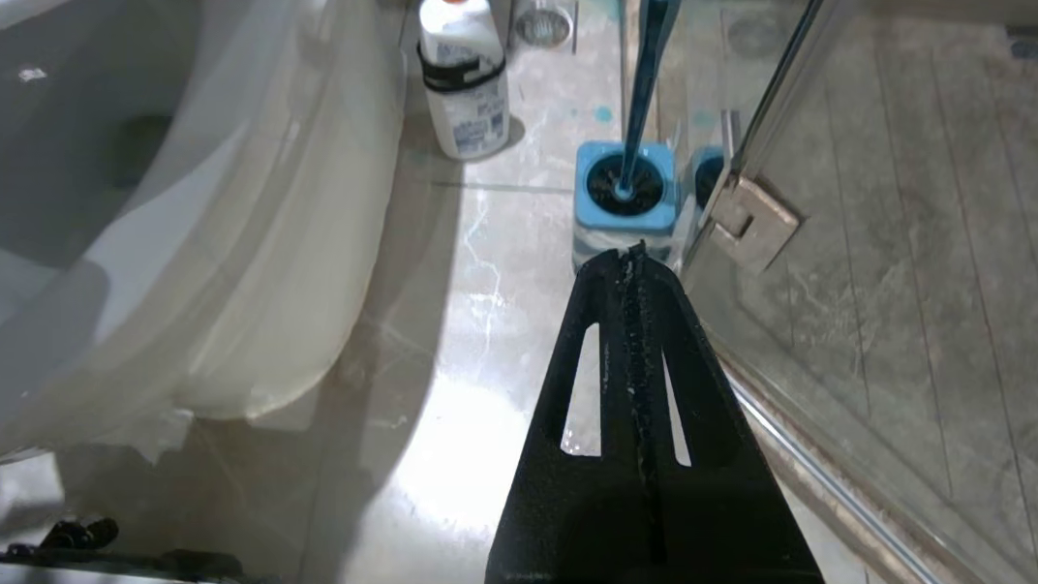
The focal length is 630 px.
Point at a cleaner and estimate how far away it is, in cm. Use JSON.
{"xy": [459, 44], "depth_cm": 59.5}
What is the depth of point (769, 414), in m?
0.550
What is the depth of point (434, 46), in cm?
59.7
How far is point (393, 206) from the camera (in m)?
0.703
